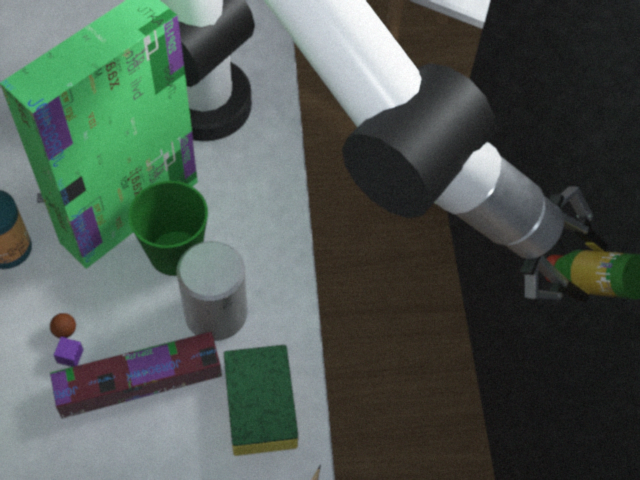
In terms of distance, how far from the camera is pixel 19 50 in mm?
1341

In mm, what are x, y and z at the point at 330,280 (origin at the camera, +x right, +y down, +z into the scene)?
(22, 84, 2010)

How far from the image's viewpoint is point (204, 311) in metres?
1.059

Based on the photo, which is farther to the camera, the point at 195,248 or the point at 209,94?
the point at 209,94

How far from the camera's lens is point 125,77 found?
3.224ft

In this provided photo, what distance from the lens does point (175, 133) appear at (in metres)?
1.123

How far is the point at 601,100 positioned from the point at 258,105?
44.4 centimetres

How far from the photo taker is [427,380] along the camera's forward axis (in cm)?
190.4

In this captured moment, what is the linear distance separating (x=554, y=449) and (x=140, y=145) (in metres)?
0.773

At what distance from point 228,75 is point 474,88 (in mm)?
473

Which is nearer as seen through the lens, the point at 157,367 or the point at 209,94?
the point at 157,367

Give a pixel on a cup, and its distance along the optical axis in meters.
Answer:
(168,222), 1.181 meters

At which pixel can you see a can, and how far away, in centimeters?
[213, 289], 103.8 centimeters

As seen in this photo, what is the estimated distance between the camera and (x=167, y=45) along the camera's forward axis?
1.002 metres

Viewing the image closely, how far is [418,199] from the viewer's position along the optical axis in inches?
32.61

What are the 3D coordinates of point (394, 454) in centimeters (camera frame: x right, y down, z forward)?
(14.0, 40.3, 182.5)

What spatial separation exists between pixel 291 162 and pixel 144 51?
1.077ft

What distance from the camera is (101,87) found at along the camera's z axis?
964mm

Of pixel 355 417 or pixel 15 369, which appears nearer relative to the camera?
pixel 15 369
